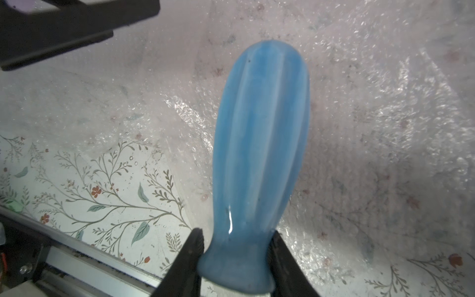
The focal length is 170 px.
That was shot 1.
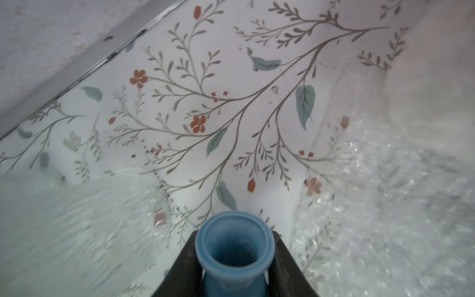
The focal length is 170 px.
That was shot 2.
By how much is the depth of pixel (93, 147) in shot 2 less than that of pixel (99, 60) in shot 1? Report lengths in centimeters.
11.2
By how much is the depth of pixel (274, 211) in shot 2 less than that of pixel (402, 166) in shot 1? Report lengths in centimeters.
4.7
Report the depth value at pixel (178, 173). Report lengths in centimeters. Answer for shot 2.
15.5
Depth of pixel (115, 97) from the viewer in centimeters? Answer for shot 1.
26.8
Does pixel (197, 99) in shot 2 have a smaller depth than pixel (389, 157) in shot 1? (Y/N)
Y
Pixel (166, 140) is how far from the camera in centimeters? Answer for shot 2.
15.8
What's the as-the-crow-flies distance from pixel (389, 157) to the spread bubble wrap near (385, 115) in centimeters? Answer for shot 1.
4.7
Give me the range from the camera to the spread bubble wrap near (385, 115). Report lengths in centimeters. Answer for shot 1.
19.7
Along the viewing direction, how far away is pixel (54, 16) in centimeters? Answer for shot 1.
6.2
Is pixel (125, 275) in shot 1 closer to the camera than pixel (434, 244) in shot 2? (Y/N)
N
